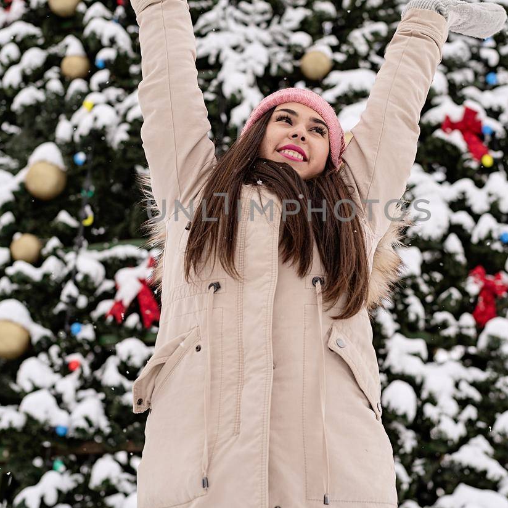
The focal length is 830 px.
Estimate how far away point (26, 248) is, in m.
3.189
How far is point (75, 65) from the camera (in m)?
3.480
